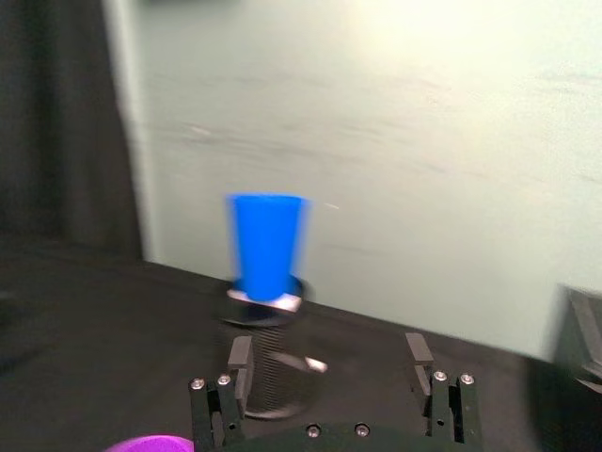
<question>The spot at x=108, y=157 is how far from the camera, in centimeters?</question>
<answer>86.8 centimeters.</answer>
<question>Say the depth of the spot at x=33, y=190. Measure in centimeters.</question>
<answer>78.0 centimeters.</answer>
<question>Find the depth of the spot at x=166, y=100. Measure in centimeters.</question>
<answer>86.3 centimeters.</answer>
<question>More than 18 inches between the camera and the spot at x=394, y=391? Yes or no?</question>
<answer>No.</answer>
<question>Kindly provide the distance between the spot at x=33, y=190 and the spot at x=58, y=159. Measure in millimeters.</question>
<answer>84 millimeters.</answer>
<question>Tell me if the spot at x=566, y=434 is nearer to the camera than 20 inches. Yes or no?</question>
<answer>Yes.</answer>
